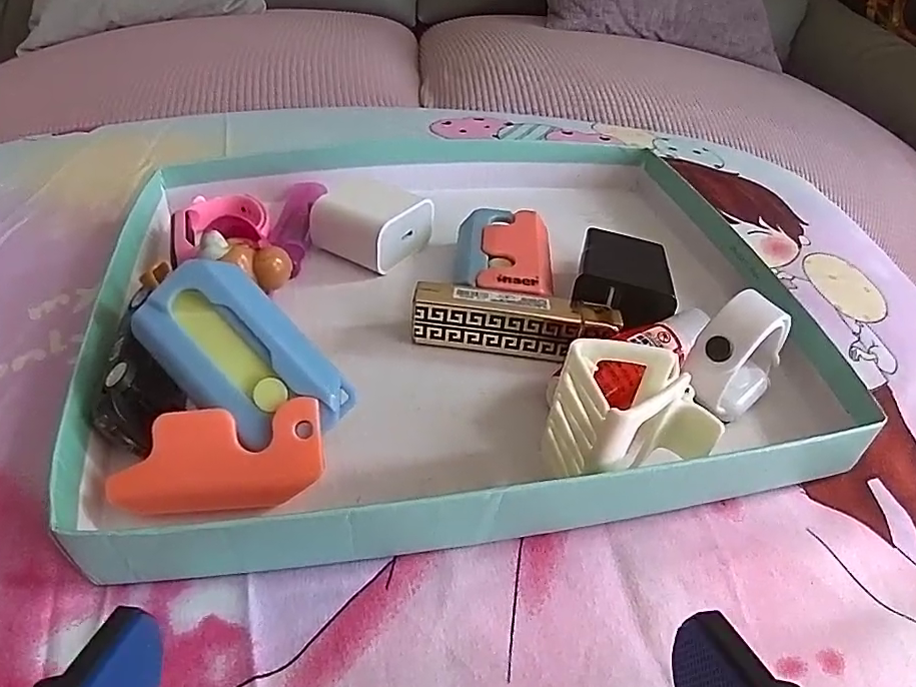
> After the wrist spins the camera half a turn around its viewing axis, where would the white charger at column 371, row 220 be relative to the black charger at column 621, row 277: left or right?
A: left
B: right
B
> To centre the black charger at column 621, row 277 in the shot, which way should the camera pan, right or left?
A: left
B: right
B
> If the picture were rotated 90 degrees clockwise, would the blue-and-orange toy gun appear below or above the white charger at column 371, row 220?
A: above
B: below
A
